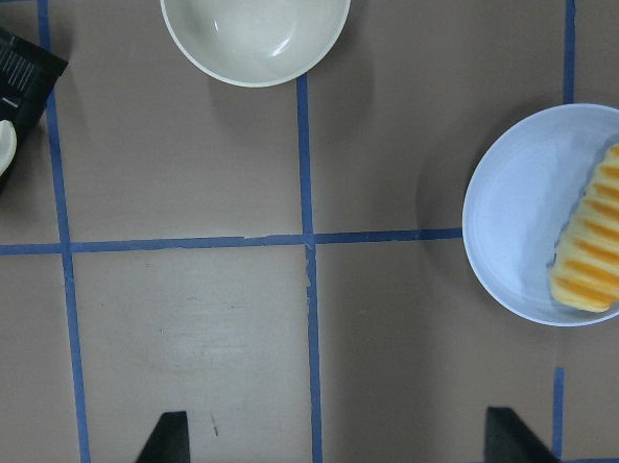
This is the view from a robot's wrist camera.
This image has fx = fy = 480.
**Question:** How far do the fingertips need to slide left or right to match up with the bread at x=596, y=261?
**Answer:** 9.7 in to the right

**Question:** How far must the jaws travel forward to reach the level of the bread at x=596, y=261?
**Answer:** approx. 10.4 in

